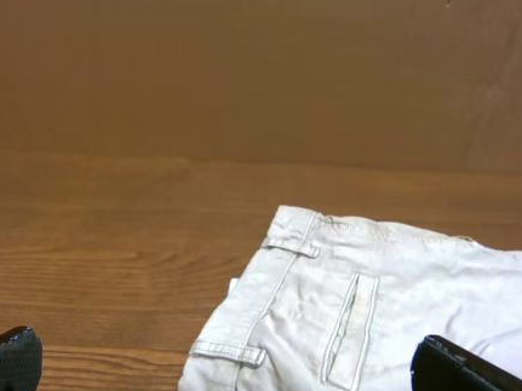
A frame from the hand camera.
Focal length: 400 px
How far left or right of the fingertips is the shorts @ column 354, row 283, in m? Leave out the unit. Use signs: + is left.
-0.103

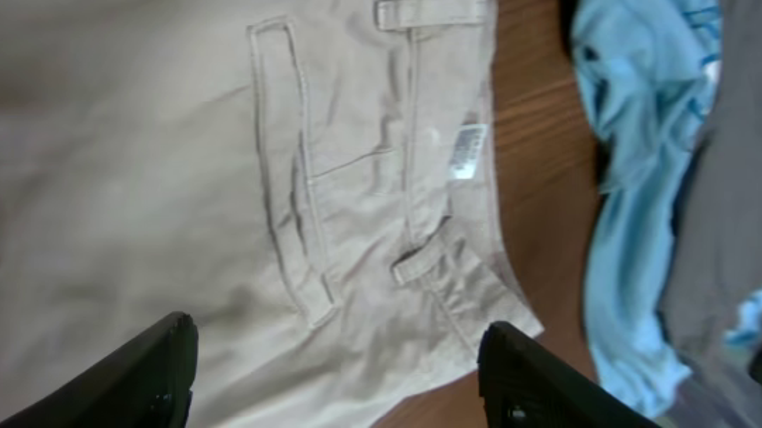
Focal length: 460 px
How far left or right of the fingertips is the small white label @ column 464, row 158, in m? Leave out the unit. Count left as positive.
-0.072

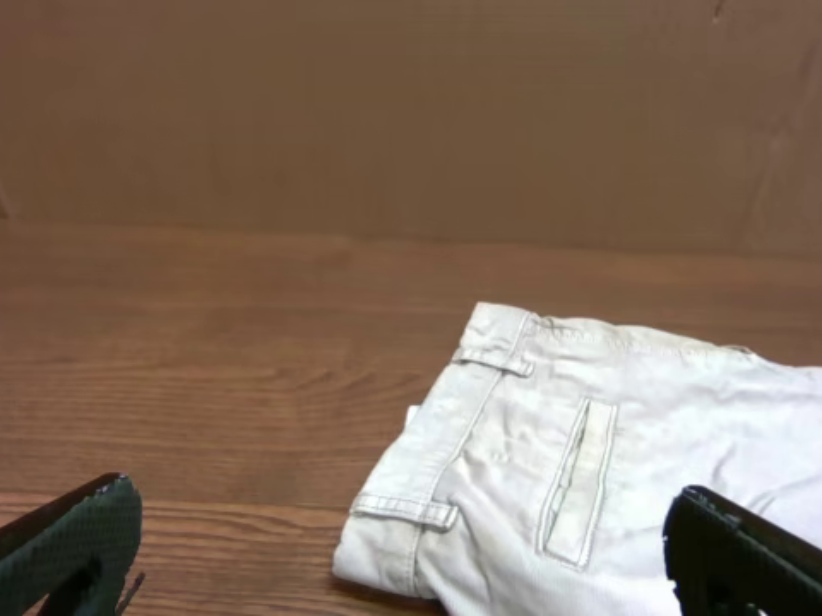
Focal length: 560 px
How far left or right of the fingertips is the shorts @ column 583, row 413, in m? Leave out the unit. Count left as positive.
-0.104

